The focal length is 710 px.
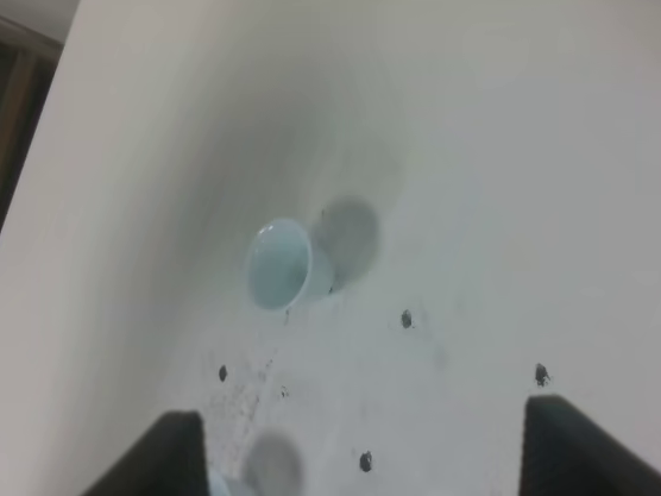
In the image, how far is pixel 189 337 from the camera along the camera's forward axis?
0.532m

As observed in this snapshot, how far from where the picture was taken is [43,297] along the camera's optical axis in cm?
69.9

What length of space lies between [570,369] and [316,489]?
169 millimetres

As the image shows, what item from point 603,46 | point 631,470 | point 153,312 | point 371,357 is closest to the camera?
point 631,470

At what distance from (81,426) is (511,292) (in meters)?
0.406

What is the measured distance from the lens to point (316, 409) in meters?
0.433

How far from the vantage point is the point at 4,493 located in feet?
2.188

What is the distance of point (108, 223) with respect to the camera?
25.44 inches

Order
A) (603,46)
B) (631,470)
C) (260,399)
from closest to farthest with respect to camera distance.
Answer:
(631,470), (603,46), (260,399)

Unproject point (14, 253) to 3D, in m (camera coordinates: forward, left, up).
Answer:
(0.760, 0.332, -0.006)

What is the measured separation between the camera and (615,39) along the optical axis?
357mm

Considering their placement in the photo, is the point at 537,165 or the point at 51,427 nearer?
the point at 537,165

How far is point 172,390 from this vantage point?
1.743ft

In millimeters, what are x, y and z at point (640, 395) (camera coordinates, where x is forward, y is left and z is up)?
(312, -134, -64)

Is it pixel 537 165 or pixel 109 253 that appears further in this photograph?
pixel 109 253

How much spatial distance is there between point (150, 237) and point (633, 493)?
1.788ft

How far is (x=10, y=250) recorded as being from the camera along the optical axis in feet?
2.531

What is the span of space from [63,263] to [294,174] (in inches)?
12.03

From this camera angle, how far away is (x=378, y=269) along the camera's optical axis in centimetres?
42.5

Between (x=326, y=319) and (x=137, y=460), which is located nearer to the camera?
(x=137, y=460)

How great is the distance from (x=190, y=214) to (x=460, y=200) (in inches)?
9.76

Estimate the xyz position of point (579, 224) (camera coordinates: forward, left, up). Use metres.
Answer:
(0.348, -0.120, 0.011)

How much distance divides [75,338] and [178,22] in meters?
0.295
